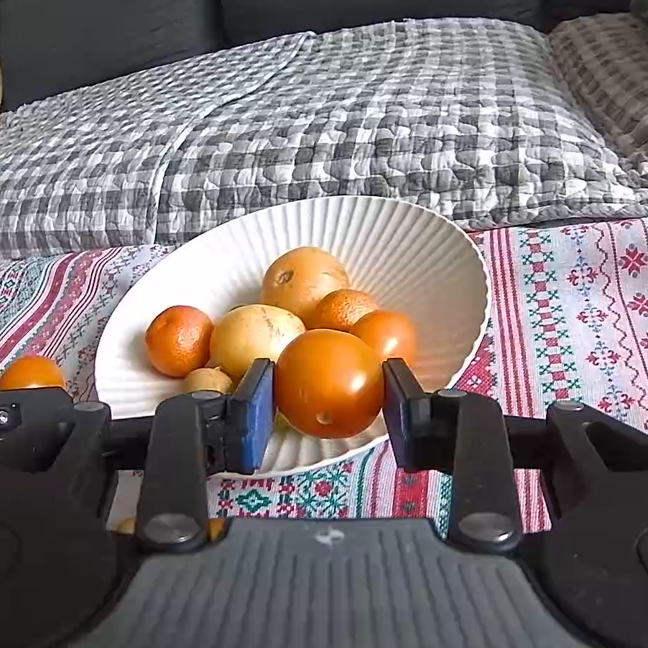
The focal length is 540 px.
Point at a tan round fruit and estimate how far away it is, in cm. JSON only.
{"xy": [253, 331], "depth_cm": 24.3}
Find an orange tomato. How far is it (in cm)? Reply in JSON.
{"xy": [325, 380], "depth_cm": 12.9}
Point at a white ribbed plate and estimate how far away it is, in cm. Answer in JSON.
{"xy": [401, 253], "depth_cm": 30.7}
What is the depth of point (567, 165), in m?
0.32
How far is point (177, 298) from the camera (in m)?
0.32
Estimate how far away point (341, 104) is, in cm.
45.6
